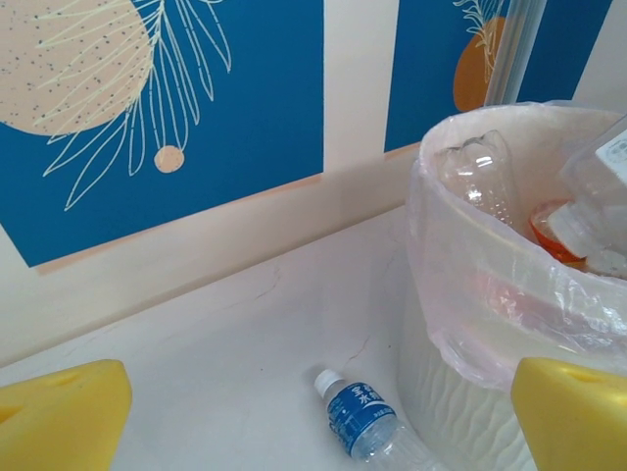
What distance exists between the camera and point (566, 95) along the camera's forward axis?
0.653 metres

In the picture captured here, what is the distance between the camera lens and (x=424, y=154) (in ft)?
0.967

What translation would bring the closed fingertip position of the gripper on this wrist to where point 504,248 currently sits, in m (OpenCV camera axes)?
(0.100, -0.028, 0.111)

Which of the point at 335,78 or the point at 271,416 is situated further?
the point at 335,78

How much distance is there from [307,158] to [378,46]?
189mm

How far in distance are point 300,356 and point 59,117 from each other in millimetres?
385

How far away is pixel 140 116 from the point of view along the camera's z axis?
0.433 m

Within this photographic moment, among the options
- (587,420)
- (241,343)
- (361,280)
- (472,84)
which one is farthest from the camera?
(472,84)

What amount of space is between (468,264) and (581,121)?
0.815 feet

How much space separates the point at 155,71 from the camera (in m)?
0.417

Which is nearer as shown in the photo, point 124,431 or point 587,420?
point 587,420

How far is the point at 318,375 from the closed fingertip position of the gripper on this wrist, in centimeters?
40.9

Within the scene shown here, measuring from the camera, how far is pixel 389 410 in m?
0.387

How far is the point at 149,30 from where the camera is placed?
394 millimetres

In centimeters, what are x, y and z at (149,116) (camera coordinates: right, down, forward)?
(-18.8, -13.5, 43.8)

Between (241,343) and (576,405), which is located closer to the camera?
(576,405)

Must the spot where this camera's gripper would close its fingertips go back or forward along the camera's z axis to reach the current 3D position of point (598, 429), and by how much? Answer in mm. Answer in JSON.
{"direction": "back", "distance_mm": 26}

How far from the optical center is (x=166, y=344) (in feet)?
1.692

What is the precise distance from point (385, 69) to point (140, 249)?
1.445 ft

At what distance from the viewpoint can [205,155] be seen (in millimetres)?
499

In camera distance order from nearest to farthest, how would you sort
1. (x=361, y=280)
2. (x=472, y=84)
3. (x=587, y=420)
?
1. (x=587, y=420)
2. (x=361, y=280)
3. (x=472, y=84)

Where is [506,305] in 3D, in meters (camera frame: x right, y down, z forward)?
(0.106, 0.039, 0.211)

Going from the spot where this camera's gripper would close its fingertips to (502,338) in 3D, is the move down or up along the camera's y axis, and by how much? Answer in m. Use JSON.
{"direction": "down", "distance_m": 0.025}

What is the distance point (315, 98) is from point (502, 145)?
11.01 inches

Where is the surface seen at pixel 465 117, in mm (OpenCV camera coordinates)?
(140, -108, 354)

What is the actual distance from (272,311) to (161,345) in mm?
157

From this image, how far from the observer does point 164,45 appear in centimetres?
40.8
